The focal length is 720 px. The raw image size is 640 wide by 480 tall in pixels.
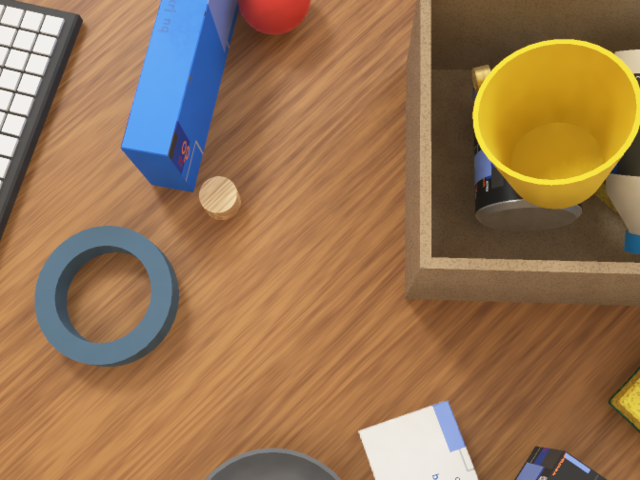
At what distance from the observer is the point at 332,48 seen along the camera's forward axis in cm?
61.3

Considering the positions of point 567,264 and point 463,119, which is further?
point 463,119

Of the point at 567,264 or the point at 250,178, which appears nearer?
the point at 567,264

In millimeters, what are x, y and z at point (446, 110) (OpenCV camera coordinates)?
(103, -106, 592)

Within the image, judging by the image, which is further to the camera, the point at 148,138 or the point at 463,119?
the point at 463,119

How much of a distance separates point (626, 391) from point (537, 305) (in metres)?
0.086

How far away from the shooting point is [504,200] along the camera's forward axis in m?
0.504

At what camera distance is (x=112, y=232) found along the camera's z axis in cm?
55.6

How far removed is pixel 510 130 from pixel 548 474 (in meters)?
0.224

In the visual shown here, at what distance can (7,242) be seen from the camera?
58.2 centimetres

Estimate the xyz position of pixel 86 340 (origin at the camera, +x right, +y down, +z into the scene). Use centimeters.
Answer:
(-18.2, 7.8, 55.0)

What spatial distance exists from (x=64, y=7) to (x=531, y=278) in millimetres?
465

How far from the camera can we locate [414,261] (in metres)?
0.481

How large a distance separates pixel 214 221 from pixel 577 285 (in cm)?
27.8

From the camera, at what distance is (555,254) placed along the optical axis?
0.560 m

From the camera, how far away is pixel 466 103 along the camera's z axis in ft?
1.945

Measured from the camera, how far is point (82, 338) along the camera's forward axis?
1.806ft
